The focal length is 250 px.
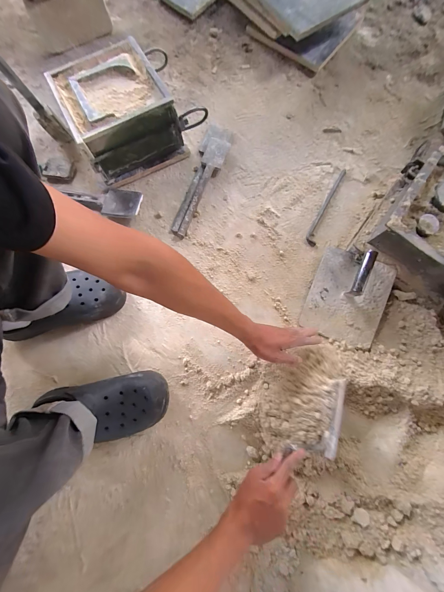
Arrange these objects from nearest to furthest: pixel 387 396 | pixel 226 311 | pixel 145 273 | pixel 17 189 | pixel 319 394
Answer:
pixel 17 189, pixel 145 273, pixel 226 311, pixel 319 394, pixel 387 396

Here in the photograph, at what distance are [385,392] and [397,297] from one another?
0.710 ft

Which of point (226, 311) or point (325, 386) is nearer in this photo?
point (226, 311)

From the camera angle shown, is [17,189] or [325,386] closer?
[17,189]

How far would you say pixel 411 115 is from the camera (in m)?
0.72

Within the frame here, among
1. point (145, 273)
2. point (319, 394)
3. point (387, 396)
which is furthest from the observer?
point (387, 396)

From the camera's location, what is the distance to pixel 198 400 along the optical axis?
0.55 m

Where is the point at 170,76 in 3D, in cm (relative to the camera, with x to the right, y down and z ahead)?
(-15.1, -64.3, 72.9)

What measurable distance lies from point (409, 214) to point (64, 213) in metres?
0.63

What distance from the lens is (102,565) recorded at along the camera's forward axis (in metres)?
0.49

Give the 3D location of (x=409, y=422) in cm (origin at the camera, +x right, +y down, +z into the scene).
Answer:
(39.7, 26.7, 52.8)

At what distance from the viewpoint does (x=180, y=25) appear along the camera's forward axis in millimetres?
745

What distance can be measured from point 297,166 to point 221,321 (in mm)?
514

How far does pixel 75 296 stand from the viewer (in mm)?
513

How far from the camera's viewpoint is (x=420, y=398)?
1.664ft

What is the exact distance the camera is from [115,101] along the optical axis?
0.56 m

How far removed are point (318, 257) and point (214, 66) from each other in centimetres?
63.7

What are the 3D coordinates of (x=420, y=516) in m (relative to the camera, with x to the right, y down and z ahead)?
(0.356, 0.396, 0.448)

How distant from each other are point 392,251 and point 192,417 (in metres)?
0.58

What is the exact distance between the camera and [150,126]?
563mm

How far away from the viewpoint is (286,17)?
2.128ft

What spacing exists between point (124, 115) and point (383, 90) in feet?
2.45
